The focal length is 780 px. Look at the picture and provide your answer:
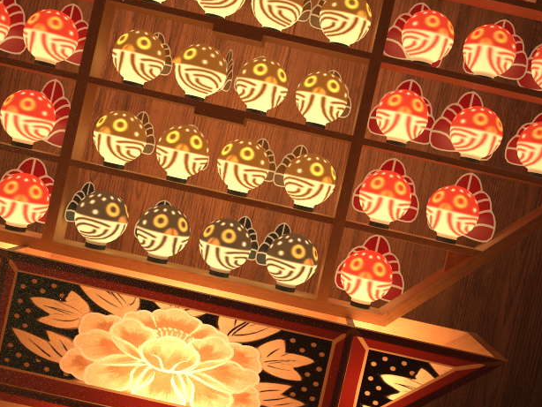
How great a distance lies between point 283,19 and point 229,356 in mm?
872

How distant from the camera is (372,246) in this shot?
84.8 inches

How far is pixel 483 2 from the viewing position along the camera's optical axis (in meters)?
2.03

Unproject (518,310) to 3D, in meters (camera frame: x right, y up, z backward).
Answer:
(0.85, -0.37, -2.64)

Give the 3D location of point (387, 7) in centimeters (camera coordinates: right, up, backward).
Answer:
(30, 51, -200)

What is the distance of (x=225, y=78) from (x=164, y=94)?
0.56ft

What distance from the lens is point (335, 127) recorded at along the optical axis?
2.64 metres

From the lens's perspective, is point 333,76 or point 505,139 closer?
point 333,76

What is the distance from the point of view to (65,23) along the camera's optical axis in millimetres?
2050

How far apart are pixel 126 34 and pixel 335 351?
97 cm

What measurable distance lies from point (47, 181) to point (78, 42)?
1.28ft

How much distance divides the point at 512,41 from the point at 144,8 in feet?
3.16

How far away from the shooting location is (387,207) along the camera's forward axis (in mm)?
2012

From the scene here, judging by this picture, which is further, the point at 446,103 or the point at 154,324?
the point at 446,103

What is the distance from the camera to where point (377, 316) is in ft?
6.66

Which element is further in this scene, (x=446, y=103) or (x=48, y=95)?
(x=446, y=103)

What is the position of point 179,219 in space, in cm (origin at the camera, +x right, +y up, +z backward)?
(-24, -4, -206)

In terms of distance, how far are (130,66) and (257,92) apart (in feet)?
1.10

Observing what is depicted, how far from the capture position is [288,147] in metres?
2.65

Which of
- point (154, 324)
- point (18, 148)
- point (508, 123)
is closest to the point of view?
point (154, 324)

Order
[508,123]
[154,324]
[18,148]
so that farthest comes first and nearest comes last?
[508,123], [18,148], [154,324]

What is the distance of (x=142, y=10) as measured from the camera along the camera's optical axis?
207 centimetres

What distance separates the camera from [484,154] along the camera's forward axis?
2.03 metres
